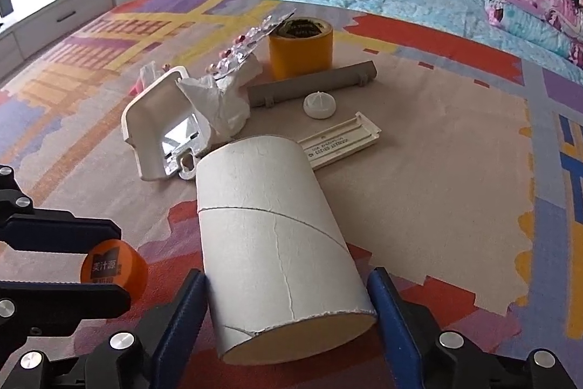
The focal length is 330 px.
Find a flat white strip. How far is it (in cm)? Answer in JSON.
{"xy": [339, 141], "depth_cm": 19.3}
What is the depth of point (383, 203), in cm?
16.6
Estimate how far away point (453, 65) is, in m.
0.252
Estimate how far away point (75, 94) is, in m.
0.266
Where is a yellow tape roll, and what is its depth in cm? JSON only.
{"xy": [300, 47], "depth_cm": 20.9}
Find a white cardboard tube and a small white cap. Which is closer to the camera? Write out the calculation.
White cardboard tube: pixel (275, 247), depth ≈ 11.0 cm
Small white cap: pixel (319, 105), depth ≈ 20.7 cm
Compare the depths: 11.0 < 20.7
Closer to the camera: white cardboard tube
